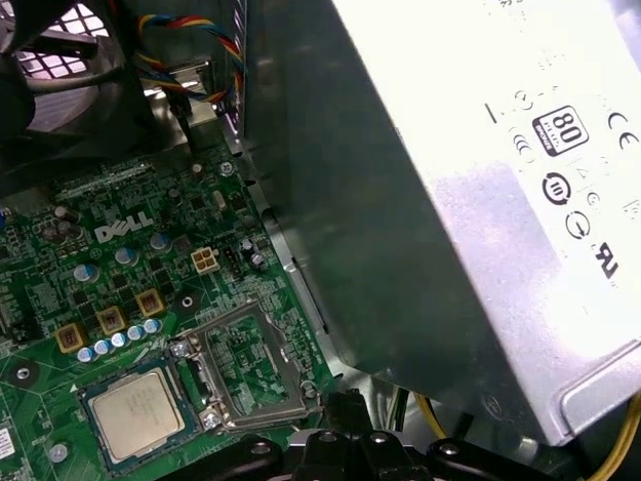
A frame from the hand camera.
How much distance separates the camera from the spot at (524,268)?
about 3.0 in
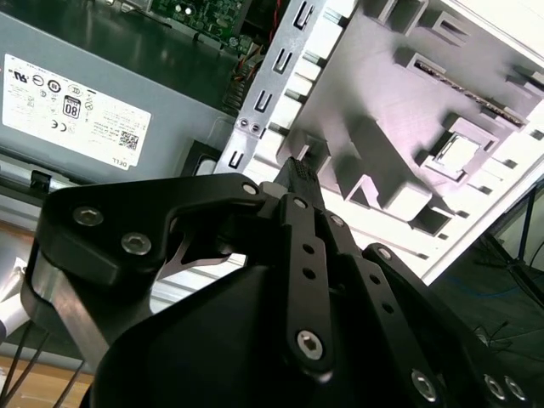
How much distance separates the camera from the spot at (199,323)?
about 2.6 in
